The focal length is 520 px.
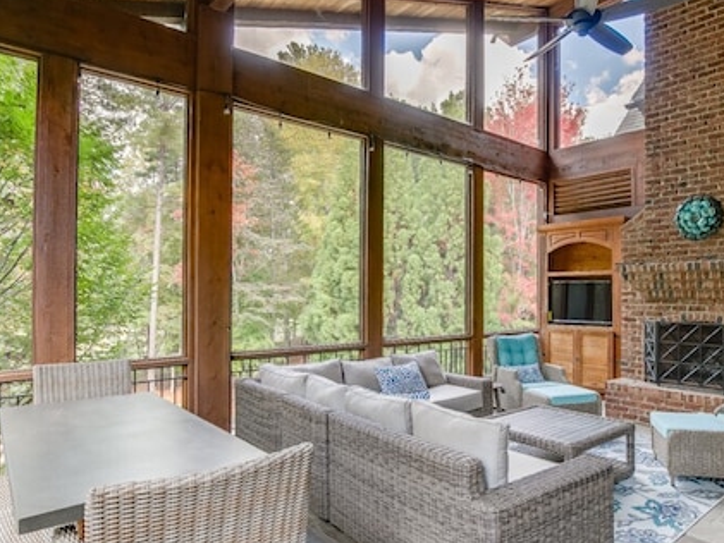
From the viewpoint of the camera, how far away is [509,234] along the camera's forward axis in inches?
286

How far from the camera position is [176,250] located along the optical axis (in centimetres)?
447

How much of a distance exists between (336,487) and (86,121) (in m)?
3.25

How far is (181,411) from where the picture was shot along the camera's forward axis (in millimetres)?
2727

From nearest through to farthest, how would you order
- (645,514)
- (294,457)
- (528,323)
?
1. (294,457)
2. (645,514)
3. (528,323)

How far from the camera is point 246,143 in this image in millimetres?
4941

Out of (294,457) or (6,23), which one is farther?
(6,23)

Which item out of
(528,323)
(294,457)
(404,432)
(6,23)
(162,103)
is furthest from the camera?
(528,323)

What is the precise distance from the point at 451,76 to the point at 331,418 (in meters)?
5.06

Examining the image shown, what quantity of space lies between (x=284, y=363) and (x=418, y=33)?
13.7ft

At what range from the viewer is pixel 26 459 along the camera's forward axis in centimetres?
200

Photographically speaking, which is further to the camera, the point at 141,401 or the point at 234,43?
the point at 234,43

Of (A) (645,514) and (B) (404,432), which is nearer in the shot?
(B) (404,432)

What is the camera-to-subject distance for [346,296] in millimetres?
5538

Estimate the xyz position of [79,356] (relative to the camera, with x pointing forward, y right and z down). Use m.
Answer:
(4.07, -2.07, 0.64)

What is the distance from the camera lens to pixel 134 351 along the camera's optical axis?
4268 millimetres

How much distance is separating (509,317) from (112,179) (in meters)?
5.16

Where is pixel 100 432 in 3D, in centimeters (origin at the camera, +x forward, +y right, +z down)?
(236, -112, 70)

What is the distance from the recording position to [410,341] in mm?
5991

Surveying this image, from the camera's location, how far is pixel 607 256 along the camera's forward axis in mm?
7079

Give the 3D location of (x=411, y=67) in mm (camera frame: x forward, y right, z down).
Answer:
(6218, 607, -2395)

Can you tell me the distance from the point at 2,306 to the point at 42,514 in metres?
2.71

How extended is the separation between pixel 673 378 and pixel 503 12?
16.7 feet
